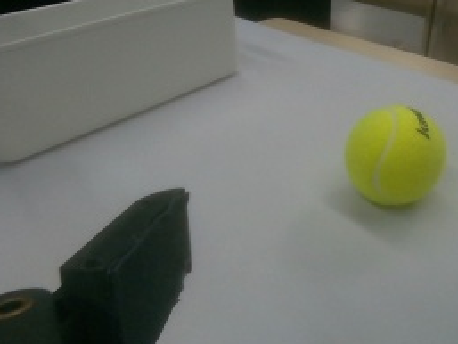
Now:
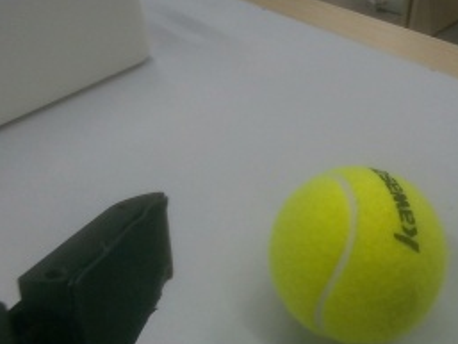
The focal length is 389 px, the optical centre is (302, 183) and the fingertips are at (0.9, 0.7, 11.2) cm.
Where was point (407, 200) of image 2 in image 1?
[423, 116]
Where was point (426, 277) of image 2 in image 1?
[434, 154]
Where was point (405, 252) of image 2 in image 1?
[422, 138]
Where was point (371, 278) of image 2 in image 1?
[404, 149]
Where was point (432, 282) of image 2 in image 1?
[437, 158]
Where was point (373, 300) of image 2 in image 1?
[405, 164]
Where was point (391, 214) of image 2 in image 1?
[414, 120]
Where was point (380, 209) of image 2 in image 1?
[408, 118]
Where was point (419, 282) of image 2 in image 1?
[430, 156]
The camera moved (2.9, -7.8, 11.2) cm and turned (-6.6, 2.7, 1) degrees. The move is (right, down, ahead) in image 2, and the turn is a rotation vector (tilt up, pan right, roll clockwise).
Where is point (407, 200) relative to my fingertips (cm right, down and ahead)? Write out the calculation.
Match in image 1: (423, 116)
Lens distortion: small
Corrected for the turn = (423, 116) rotated by (6.6, -2.7, -1) degrees = (405, 68)
Disparity in y = 68 - 200 = -132 px
Pixels from centre = 68 - 183 = -115 px
Depth = (focal length * move down - pixels from centre * move ahead) / disparity = (389 * (-7.8) - (-115) * 11.2) / (-132) = (-3034.2 - (-1288)) / (-132) = -1746.2 / (-132) = 13.2 cm
Right of the camera = (x - centre x) * depth / focal length = (407 - 302) * 13.2 / 389 = 3.6 cm
Down from the camera = (y - centre y) * depth / focal length = (200 - 183) * 13.2 / 389 = 0.6 cm
Offset = (right, down, depth) - fingertips = (3.6, 0.6, 13.2) - (0.9, 0.7, 11.2) = (2.7, -0.1, 2.0) cm
If I closed now, would that point be between the fingertips? no
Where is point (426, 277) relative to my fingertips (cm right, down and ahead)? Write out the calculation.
Match in image 1: (434, 154)
Lens distortion: small
Corrected for the turn = (434, 154) rotated by (6.6, -2.7, -1) degrees = (415, 107)
Disparity in y = 107 - 277 = -170 px
Pixels from centre = 107 - 183 = -76 px
Depth = (focal length * move down - pixels from centre * move ahead) / disparity = (389 * (-7.8) - (-76) * 11.2) / (-170) = (-3034.2 - (-851.2)) / (-170) = -2183 / (-170) = 12.8 cm
Right of the camera = (x - centre x) * depth / focal length = (426 - 302) * 12.8 / 389 = 4.1 cm
Down from the camera = (y - centre y) * depth / focal length = (277 - 183) * 12.8 / 389 = 3.1 cm
Offset = (right, down, depth) - fingertips = (4.1, 3.1, 12.8) - (0.9, 0.7, 11.2) = (3.2, 2.4, 1.6) cm
If I closed now, would that point be between the fingertips? no
